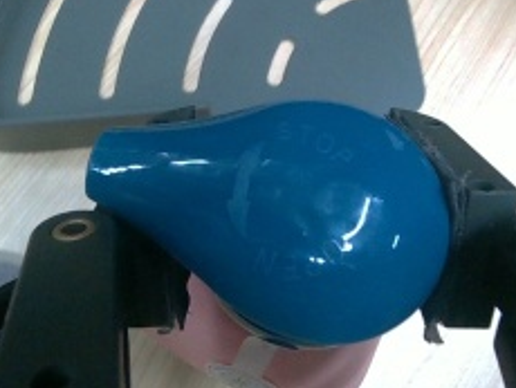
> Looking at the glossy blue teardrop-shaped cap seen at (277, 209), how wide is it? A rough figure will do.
5 centimeters, roughly.
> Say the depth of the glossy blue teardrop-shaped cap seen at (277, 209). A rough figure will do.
It's about 7 centimeters away.
